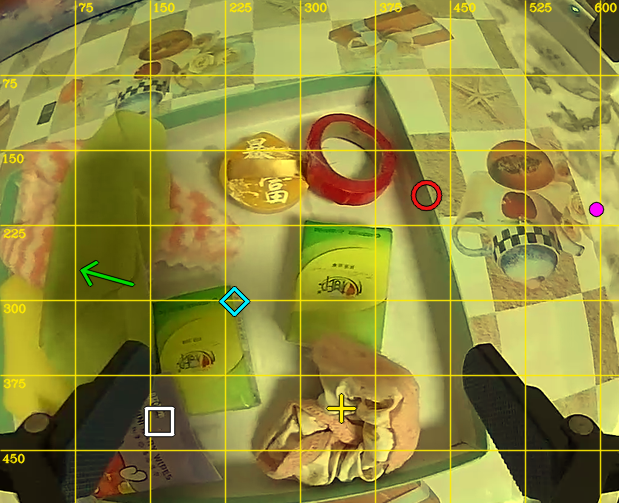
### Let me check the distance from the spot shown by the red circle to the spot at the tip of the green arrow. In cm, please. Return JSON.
{"answer_cm": 18.3}

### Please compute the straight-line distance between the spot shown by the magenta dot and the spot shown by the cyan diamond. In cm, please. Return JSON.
{"answer_cm": 24.9}

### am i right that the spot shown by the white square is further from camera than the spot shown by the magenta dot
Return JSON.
{"answer": false}

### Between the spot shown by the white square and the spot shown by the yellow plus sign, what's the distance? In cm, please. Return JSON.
{"answer_cm": 8.8}

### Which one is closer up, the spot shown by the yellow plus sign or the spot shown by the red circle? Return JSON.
{"answer": "spot shown by the yellow plus sign"}

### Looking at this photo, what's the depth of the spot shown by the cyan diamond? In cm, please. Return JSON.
{"answer_cm": 18.7}

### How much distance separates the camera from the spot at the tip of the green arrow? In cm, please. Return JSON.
{"answer_cm": 16.2}

